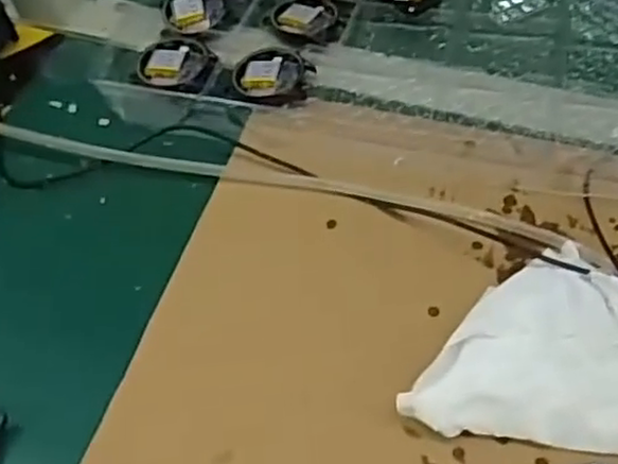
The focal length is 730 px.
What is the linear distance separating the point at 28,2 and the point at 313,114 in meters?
0.217

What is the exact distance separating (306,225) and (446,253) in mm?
78

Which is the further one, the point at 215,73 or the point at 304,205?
the point at 215,73

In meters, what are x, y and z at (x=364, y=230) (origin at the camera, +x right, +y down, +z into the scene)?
(0.030, -0.001, 0.400)

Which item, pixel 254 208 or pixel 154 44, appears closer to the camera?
pixel 254 208

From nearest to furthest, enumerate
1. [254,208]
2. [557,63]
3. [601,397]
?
[601,397], [254,208], [557,63]

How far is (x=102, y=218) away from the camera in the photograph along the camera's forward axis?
42.5 cm

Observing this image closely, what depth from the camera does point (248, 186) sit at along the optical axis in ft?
1.360

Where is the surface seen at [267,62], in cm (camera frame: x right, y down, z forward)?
(-2.6, -10.9, 46.6)

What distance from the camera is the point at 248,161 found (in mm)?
424

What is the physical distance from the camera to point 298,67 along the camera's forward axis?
45.6 centimetres

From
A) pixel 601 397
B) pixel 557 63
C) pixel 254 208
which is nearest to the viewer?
pixel 601 397

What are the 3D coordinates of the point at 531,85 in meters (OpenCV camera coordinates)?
(0.141, -0.092, 0.444)

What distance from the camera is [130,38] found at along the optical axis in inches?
19.42

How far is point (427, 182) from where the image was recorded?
1.348 ft

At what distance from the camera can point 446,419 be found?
0.319 metres

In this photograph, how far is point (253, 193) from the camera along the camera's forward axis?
41.2 cm

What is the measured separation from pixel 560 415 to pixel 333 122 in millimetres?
212

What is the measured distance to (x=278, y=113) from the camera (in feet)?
1.468

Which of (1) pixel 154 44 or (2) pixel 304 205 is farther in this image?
(1) pixel 154 44

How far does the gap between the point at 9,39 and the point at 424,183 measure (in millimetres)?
299

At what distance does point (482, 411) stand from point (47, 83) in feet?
1.127

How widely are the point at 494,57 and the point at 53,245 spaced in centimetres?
28.9
